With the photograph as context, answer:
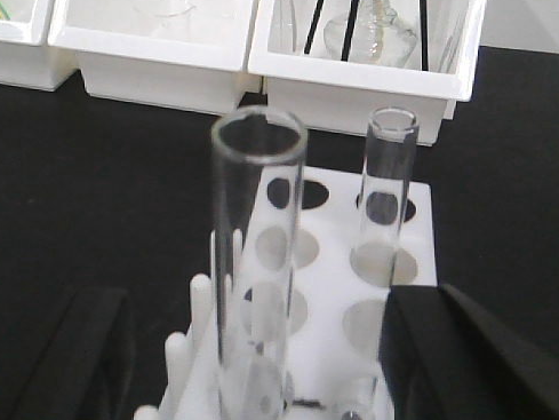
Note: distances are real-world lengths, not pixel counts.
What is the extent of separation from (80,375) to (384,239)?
12.4 cm

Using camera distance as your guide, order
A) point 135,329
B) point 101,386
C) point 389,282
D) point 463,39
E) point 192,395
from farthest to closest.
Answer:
1. point 463,39
2. point 135,329
3. point 389,282
4. point 192,395
5. point 101,386

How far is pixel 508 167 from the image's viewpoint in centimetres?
41.6

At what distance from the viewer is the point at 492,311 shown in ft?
1.023

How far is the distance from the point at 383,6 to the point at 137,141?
22.4cm

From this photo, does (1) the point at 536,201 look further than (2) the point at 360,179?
Yes

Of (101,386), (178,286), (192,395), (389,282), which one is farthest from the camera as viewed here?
(178,286)

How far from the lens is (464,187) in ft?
1.298

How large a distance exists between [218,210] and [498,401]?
5.6 cm

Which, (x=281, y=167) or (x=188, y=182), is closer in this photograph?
(x=281, y=167)

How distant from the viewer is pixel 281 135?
0.364 feet

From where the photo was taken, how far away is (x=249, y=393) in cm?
14.1

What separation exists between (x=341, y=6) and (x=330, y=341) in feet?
1.276

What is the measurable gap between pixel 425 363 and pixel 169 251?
25.7cm

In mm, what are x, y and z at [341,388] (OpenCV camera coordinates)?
(17, 48, 160)

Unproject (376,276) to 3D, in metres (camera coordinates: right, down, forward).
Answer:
(0.032, 0.022, 0.191)

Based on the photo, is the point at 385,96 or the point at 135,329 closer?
the point at 135,329

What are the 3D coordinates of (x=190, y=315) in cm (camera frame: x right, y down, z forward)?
(-4.6, 5.4, 29.6)

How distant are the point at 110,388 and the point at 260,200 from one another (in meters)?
0.040

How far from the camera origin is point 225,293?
0.120 m

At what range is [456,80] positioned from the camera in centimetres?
37.9

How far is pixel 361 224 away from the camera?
0.621 ft

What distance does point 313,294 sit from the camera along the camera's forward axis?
185 mm
